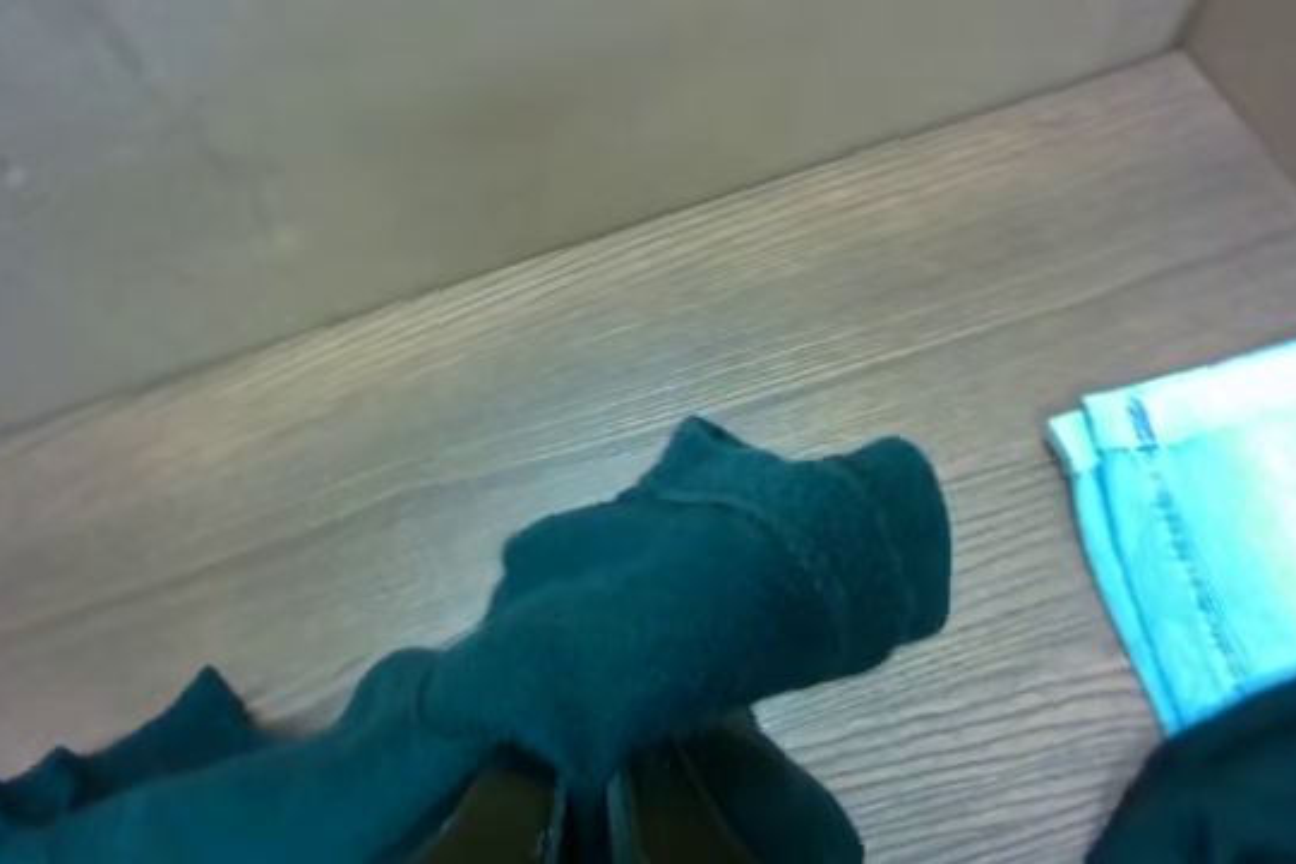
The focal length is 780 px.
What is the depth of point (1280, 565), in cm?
42.9
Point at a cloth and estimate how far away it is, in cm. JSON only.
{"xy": [1208, 454], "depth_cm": 45.6}
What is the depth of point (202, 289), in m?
0.538
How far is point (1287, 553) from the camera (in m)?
0.430
